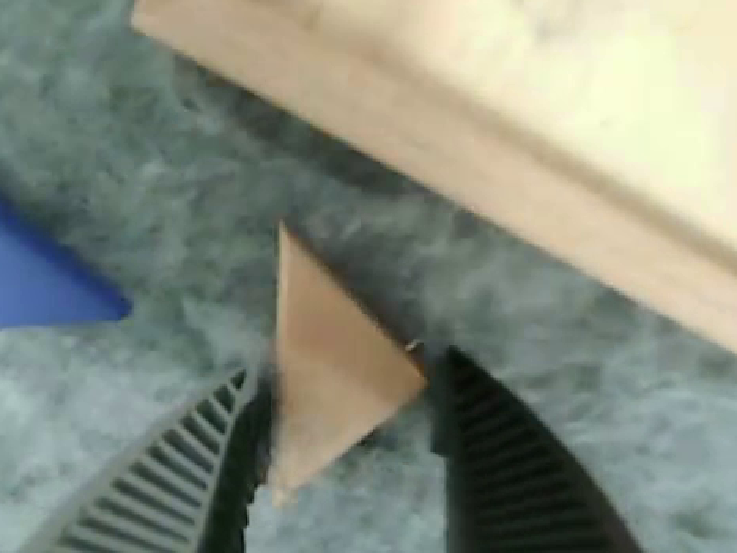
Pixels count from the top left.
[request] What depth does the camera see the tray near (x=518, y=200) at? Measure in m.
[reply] ~0.103m.
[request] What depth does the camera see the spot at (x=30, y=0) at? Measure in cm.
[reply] ~10.1cm.
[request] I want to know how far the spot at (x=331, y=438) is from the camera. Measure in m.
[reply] ~0.117m.
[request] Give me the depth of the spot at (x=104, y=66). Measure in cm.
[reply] ~10.4cm.
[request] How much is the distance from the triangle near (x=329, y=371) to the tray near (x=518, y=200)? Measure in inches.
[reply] ~1.6in.
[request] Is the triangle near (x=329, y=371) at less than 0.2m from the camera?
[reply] Yes.
